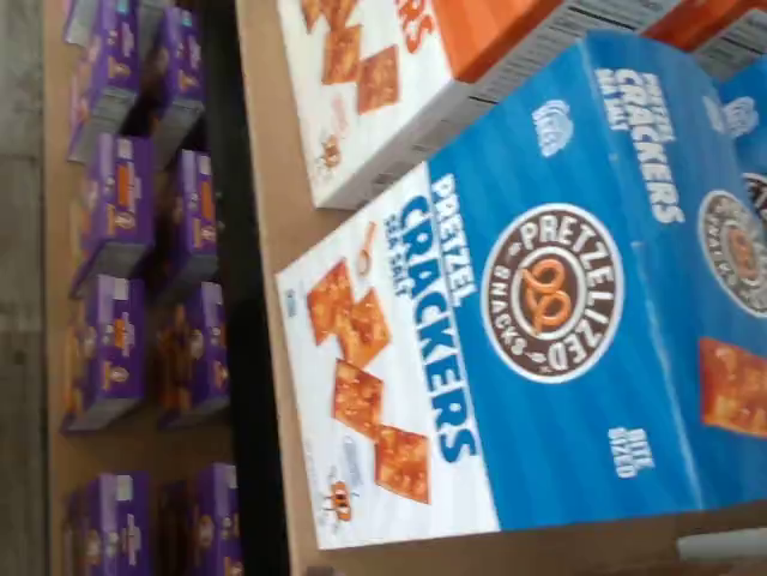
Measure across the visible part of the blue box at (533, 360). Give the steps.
True size ≈ 14.0 cm
Edges: (501, 103), (554, 525)
Size in the image = √((554 - 501)² + (525 - 103)²) = 425 px
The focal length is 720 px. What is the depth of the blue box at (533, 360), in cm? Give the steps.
Distance = focal length × true size / size in the image = 720 × 14.0 / 425 = 23.7 cm
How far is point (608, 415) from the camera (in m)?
0.210
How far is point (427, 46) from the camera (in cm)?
32.1
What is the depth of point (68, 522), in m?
0.838
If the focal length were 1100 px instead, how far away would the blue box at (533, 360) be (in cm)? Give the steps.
Distance = focal length × true size / size in the image = 1100 × 14.0 / 425 = 36.2 cm
